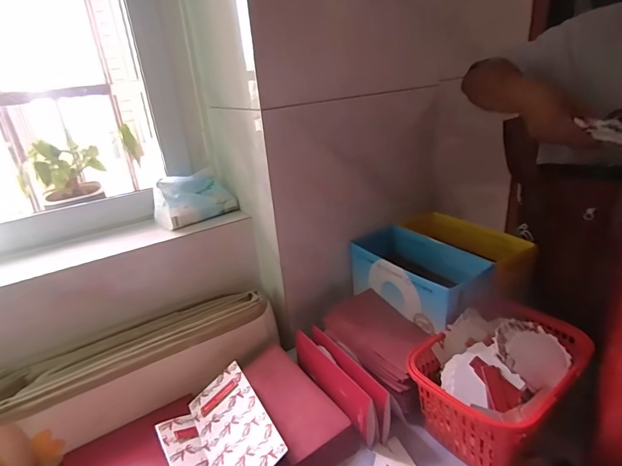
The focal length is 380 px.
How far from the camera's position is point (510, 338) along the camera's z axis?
47.5 centimetres

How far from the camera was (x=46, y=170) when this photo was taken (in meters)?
0.729

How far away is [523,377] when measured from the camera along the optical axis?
43.8 cm

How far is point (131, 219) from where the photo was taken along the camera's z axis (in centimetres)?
94.0

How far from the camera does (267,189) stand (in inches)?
23.54

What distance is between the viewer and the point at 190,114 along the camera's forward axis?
27.66 inches

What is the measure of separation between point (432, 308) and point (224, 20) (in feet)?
1.681

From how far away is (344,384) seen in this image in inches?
19.84

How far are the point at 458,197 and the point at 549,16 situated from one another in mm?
598

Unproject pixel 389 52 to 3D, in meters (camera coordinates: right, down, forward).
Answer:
(0.132, -0.304, 0.642)

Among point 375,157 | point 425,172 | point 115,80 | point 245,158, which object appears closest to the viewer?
point 245,158

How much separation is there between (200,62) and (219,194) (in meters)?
0.238

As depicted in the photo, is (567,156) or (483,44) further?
(483,44)

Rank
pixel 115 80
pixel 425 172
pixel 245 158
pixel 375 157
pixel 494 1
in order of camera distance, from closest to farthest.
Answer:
pixel 245 158 → pixel 375 157 → pixel 425 172 → pixel 494 1 → pixel 115 80

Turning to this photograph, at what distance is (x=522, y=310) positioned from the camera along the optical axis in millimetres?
556

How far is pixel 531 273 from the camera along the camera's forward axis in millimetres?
619

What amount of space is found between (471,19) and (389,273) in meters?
0.908

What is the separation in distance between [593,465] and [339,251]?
46.0cm

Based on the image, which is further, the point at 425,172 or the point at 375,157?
the point at 425,172

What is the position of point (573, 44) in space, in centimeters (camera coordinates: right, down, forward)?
(44.8, -32.3, 65.3)

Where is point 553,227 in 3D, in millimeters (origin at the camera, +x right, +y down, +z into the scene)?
(377, -9, 593)

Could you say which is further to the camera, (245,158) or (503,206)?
(503,206)

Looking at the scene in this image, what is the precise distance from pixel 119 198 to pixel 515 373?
2.901 feet
